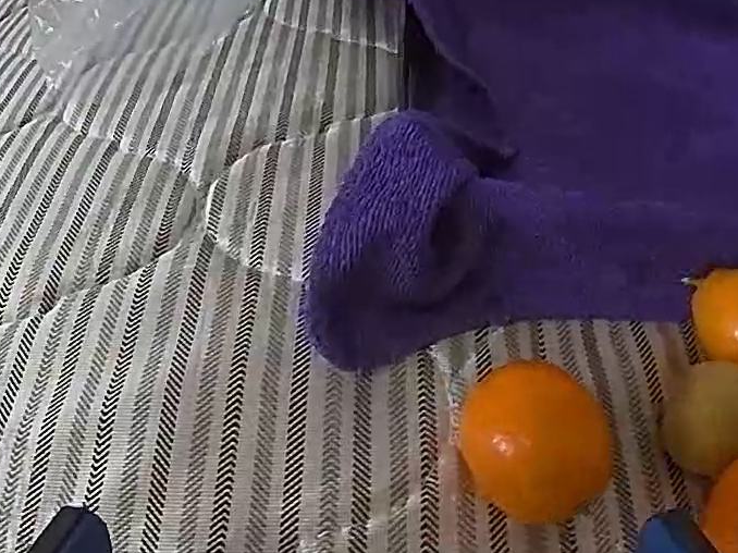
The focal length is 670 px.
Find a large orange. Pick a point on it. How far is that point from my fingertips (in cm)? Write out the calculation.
Where the fingertips would meet: at (373, 501), depth ≈ 13.1 cm
Large orange: at (533, 434), depth ≈ 13.3 cm
Ahead = object depth − fingertip depth = 13.3 − 13.1 = 0.2 cm
Right of the fingertips ≈ 3.3 cm
Down from the fingertips ≈ -1.3 cm
Distance = √(ahead² + right² + down²) = √(0.2² + 3.3² + (-1.3)²) = 3.6 cm
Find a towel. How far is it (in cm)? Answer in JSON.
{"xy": [612, 124], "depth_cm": 23.7}
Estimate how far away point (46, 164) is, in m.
0.221
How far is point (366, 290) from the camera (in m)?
0.158
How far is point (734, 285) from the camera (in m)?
0.159
